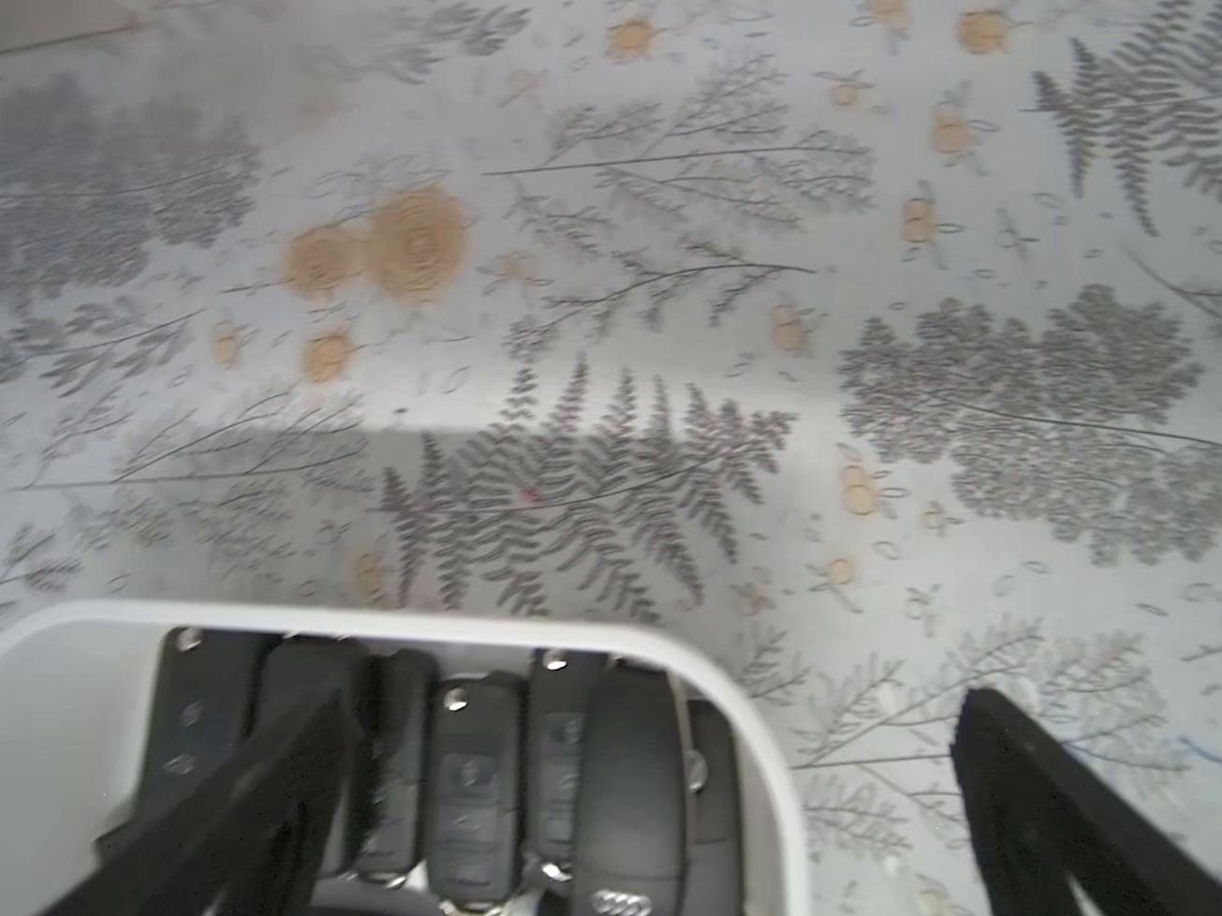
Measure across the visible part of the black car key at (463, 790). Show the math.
Real span ≈ 3.1 cm
Opposite edges: (427, 790), (520, 792)
Span in pixels = √((520 − 427)² + (792 − 790)²) = 93 px
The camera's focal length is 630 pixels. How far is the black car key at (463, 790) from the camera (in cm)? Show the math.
Depth = focal length × real span ÷ span in pixels = 630 × 3.1 ÷ 93 = 21.0 cm
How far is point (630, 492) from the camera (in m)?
0.233
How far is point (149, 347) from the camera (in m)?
0.265
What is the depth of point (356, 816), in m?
0.203
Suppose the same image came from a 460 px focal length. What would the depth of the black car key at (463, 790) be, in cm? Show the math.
Depth = focal length × real span ÷ span in pixels = 460 × 3.1 ÷ 93 = 15.3 cm
